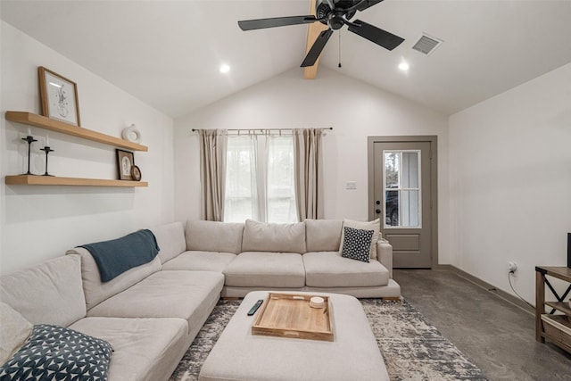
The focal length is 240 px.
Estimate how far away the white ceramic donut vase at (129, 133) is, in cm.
281.6
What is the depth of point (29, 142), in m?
1.707
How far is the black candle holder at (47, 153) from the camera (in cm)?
178.5
